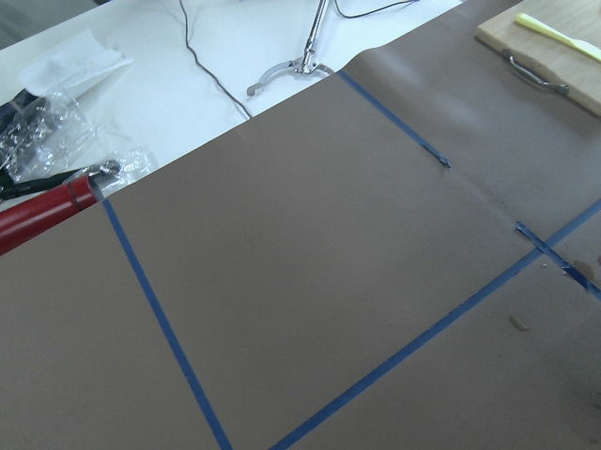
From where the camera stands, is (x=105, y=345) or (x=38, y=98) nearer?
(x=105, y=345)

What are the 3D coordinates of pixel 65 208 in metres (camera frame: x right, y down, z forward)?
(-0.362, -0.029, 0.671)

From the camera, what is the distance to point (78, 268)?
55.3 centimetres

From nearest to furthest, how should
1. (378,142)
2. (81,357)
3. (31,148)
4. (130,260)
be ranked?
(81,357) → (130,260) → (378,142) → (31,148)

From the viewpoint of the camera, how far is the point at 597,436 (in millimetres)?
394

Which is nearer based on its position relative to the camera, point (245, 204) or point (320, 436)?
point (320, 436)

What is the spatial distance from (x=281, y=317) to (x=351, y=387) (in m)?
0.107

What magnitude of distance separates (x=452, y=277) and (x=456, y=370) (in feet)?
0.340

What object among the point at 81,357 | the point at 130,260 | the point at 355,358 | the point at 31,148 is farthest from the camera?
the point at 31,148

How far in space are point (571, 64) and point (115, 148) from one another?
758mm

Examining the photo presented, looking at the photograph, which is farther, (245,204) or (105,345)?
(245,204)

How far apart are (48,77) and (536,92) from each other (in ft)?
2.815

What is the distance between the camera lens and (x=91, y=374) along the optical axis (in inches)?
18.85

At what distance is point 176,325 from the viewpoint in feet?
1.634

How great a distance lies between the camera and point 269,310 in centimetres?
49.5

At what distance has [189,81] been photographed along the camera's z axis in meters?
0.886

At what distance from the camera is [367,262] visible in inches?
20.16

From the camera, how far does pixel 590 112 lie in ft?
1.943

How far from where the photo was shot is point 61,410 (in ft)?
1.518

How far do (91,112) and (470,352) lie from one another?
0.804 meters

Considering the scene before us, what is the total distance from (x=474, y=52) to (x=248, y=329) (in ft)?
1.788

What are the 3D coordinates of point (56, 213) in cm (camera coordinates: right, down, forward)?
(-37.4, -2.2, 66.8)

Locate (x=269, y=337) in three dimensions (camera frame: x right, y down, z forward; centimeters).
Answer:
(-3.4, 12.1, 47.9)
